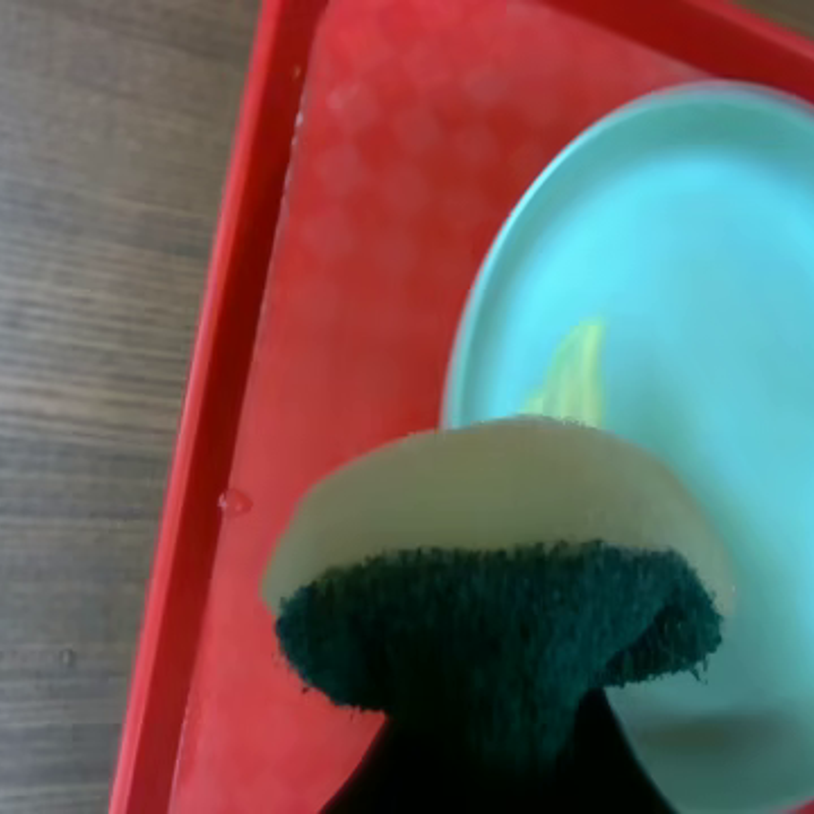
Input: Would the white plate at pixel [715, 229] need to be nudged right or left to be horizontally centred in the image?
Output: Left.
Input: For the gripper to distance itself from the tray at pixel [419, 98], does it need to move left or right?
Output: Right.
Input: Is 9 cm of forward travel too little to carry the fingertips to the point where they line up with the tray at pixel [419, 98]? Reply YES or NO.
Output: YES.
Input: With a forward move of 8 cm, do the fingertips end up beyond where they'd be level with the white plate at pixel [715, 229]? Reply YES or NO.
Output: NO.
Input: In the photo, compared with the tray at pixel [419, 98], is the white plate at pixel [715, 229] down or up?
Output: Down.
